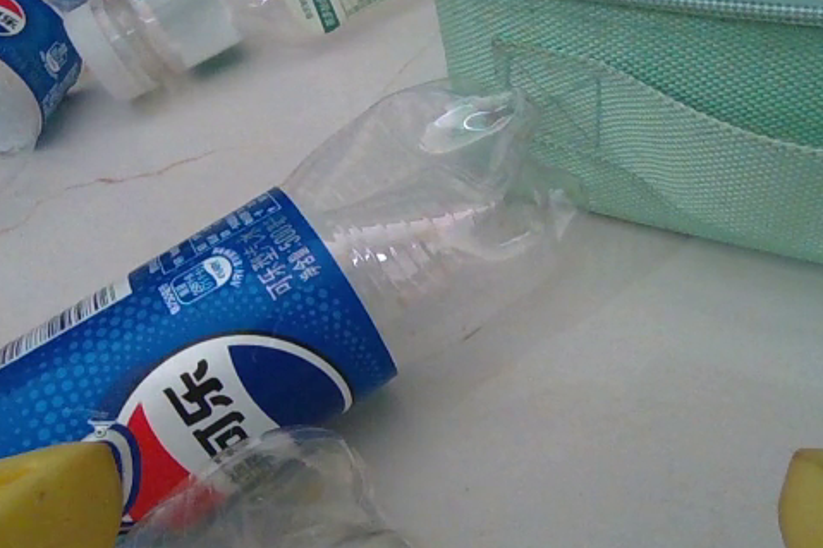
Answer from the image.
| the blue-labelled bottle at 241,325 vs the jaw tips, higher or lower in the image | higher |
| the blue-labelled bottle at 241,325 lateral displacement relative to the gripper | 4.4 cm to the left |
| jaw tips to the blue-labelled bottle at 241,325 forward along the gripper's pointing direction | 4.9 cm |
